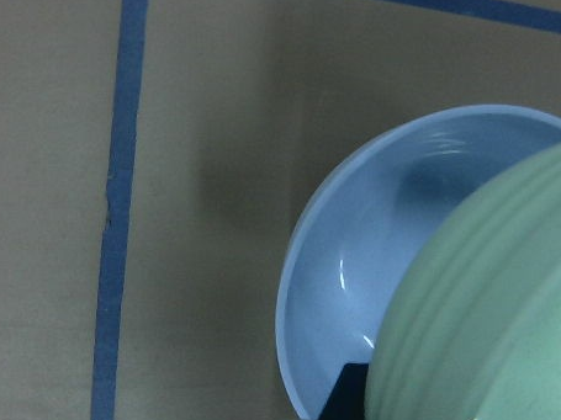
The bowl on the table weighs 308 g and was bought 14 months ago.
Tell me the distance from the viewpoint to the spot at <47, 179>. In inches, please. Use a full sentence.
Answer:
The z-distance from the camera to the spot at <47, 179> is 9.5 in.
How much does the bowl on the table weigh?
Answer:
308 g.
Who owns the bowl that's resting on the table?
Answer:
Can't tell from the photo.
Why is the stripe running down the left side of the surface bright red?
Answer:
It isn't red; the stripe on the left is dark blue.
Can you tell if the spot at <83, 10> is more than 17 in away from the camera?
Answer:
no
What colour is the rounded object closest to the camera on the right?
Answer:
Pale green.
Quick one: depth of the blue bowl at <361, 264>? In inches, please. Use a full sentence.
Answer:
The distance between the lens and the blue bowl at <361, 264> is 10.1 in.
